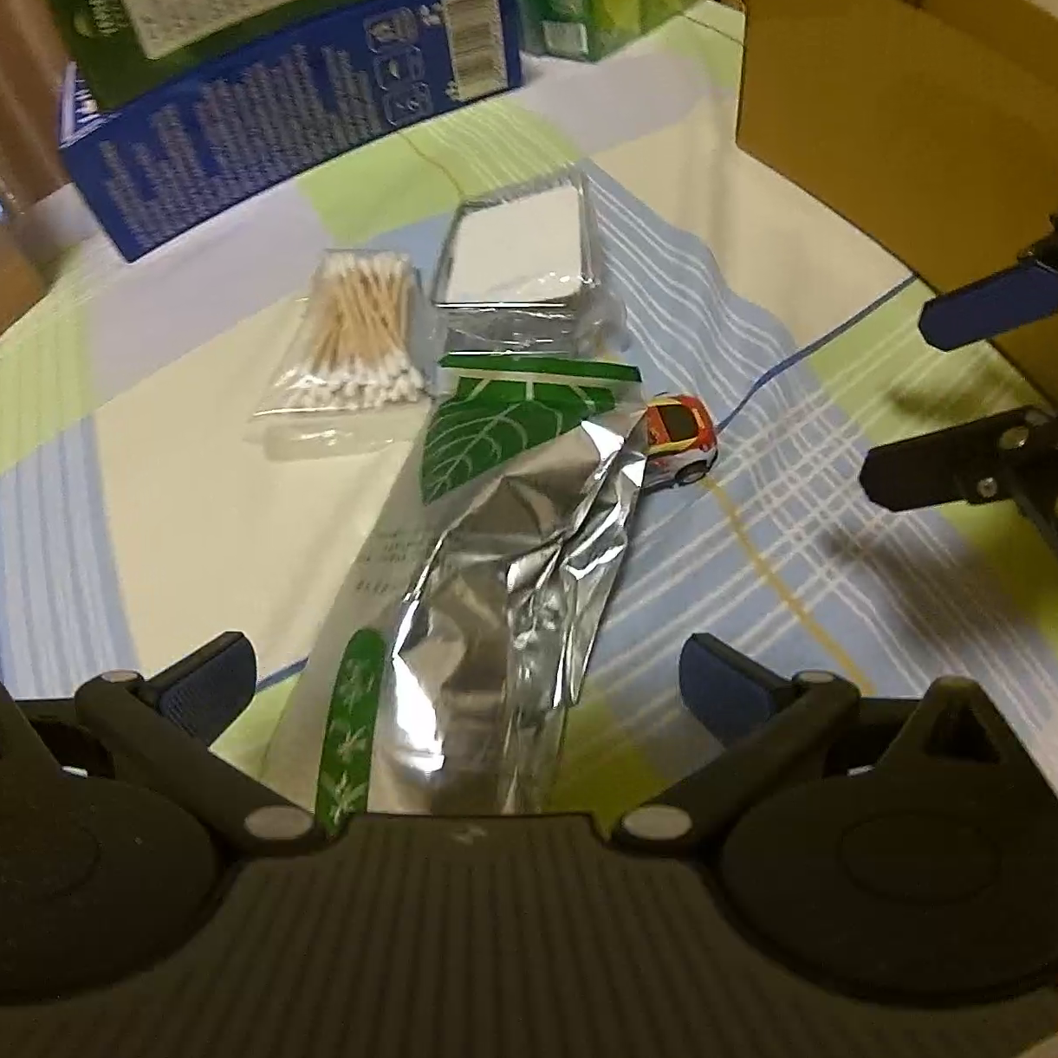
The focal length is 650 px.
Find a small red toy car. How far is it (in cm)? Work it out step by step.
Position in the image: (680, 441)
Edge pixels: (678, 393), (681, 485)
Apparent size = √((681 - 678)² + (485 - 393)²) = 92 px
Actual size ≈ 3.2 cm
Depth = focal length · actual size / apparent size = 650 · 3.2 / 92 = 22.6 cm
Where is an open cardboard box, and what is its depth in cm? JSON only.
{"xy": [921, 107], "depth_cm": 19.5}
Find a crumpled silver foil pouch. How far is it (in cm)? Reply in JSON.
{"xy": [488, 593], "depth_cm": 17.6}
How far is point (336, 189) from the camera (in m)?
0.335
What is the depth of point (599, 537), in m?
0.194
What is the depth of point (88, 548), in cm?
23.8
